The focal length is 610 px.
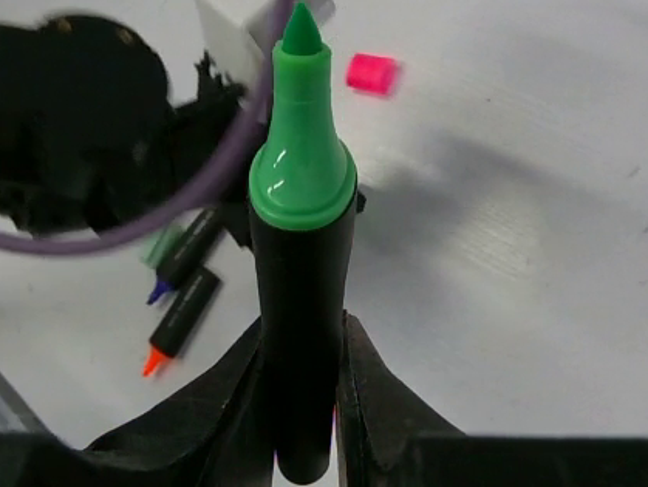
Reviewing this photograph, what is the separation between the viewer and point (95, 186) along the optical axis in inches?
9.81

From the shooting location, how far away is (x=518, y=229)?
14.92 inches

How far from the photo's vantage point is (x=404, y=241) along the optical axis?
413 millimetres

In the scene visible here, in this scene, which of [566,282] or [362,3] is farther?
[362,3]

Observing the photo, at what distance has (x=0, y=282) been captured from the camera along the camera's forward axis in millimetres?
607

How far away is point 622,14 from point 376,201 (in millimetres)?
194

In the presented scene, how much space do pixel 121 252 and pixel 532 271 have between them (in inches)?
13.69

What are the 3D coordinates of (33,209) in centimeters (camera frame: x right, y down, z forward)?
(-12.8, -1.5, 26.7)

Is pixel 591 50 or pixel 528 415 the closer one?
pixel 528 415

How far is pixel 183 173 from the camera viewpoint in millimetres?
303

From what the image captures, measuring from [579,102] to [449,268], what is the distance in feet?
0.429

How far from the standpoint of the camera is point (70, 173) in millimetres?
231

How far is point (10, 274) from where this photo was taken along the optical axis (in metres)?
0.602

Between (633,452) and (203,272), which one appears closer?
(633,452)

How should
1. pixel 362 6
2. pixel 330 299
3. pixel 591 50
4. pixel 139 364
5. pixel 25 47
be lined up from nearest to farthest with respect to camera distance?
pixel 330 299, pixel 25 47, pixel 591 50, pixel 362 6, pixel 139 364

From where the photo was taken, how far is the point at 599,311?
1.141 feet

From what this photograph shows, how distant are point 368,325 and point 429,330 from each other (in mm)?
43

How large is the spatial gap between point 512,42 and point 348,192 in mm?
359

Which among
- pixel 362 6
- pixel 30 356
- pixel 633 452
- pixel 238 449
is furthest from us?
pixel 30 356

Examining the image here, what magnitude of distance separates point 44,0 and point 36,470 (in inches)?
29.54

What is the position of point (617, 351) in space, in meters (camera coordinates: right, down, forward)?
(0.166, 0.061, 0.339)

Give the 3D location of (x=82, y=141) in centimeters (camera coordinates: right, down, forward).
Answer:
(-8.6, -3.6, 21.6)

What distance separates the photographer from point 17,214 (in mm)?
276
